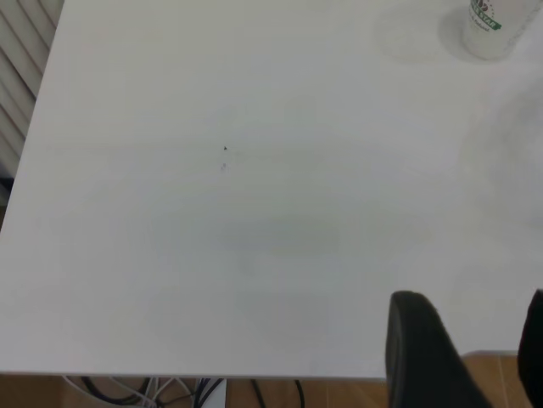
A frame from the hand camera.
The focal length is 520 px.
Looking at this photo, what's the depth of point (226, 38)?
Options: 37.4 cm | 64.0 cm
64.0 cm

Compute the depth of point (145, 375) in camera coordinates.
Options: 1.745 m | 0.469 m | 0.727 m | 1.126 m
0.469 m

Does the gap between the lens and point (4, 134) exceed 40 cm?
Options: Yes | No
Yes

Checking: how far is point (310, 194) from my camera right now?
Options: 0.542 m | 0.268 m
0.542 m

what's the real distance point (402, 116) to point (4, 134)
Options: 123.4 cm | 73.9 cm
73.9 cm

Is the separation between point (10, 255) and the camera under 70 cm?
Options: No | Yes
Yes

